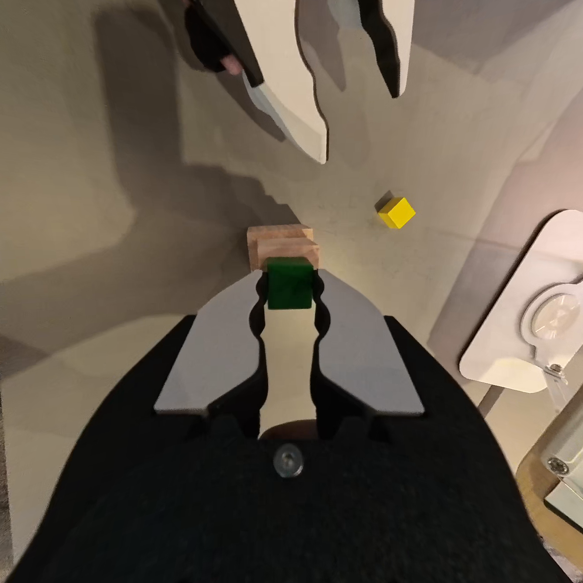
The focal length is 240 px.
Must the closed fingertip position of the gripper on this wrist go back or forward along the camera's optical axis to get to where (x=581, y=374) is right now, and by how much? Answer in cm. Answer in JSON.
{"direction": "forward", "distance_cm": 21.8}

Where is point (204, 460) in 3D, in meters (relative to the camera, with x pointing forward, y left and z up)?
(0.049, 0.017, -0.034)

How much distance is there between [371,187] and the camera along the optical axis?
0.233 meters

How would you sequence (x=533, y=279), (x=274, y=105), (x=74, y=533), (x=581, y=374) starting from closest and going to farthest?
(x=74, y=533), (x=274, y=105), (x=533, y=279), (x=581, y=374)

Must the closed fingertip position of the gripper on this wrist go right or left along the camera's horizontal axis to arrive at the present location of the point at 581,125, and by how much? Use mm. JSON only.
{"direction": "right", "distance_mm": 284}

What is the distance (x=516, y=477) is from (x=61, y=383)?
18.14 inches

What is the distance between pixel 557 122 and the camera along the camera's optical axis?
9.25 inches

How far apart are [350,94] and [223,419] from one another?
0.253 metres

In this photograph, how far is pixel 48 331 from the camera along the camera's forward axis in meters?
0.237

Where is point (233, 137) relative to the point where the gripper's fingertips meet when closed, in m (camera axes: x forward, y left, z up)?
(0.061, 0.048, 0.119)

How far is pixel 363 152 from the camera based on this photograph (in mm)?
222

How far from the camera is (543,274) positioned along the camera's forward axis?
0.944 ft

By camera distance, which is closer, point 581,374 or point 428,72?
point 428,72

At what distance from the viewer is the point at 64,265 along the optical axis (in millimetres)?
219

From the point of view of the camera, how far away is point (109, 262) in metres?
0.224

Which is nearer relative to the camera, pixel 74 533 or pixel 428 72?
pixel 74 533

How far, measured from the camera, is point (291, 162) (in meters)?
0.217

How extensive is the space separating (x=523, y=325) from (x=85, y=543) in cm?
41.6

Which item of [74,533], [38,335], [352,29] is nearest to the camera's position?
[74,533]

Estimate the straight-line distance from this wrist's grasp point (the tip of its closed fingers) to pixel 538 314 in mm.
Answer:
340

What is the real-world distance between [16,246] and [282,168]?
238 millimetres

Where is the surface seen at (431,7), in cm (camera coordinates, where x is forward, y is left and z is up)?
(19.2, -11.0, 22.3)

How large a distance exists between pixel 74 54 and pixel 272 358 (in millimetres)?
299

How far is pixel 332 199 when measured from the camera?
23.2cm

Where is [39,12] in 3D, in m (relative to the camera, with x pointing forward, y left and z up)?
(0.165, 0.169, 0.188)

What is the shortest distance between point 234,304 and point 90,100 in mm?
214

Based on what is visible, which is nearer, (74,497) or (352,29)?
(74,497)
